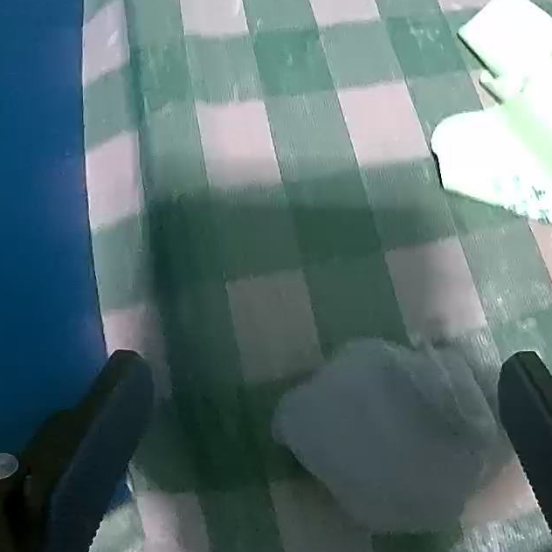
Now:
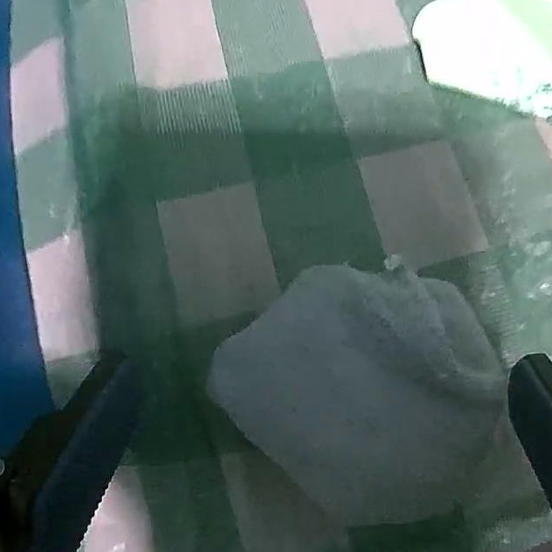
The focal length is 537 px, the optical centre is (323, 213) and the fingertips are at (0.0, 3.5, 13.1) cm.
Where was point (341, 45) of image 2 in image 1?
[373, 155]
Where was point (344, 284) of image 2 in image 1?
[379, 353]
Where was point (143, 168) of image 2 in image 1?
[213, 254]
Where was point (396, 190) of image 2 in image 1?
[416, 278]
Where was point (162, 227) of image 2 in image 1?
[229, 304]
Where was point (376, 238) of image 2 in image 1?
[399, 316]
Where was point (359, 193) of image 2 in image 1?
[386, 279]
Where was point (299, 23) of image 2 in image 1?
[339, 134]
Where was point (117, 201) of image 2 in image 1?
[191, 281]
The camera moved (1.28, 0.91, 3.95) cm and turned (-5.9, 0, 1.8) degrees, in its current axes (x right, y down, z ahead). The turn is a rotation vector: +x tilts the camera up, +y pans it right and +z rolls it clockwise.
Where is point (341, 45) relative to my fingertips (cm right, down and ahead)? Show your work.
Same point in image 1: (373, 155)
Lens distortion: too large to triangulate
Depth ≈ 16.4 cm
Right of the camera ≈ 0.6 cm
Down from the camera ≈ -5.3 cm
From the fingertips = (right, down, depth) - fingertips = (0.6, -5.3, 16.4) - (0.0, 3.5, 13.1) = (0.6, -8.8, 3.3) cm
If I closed now, would that point be between the fingertips? no
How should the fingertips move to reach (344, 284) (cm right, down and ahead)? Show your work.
Same point in image 1: (379, 353)
Lens distortion: too large to triangulate
Depth ≈ 13.2 cm
Right of the camera = (x - centre x) * depth / focal length = (344 - 323) * 13.2 / 537 = 0.5 cm
Down from the camera = (y - centre y) * depth / focal length = (284 - 213) * 13.2 / 537 = 1.7 cm
From the fingertips = (right, down, depth) - fingertips = (0.5, 1.7, 13.2) - (0.0, 3.5, 13.1) = (0.5, -1.8, 0.1) cm
If I closed now, would that point be between the fingertips? maybe
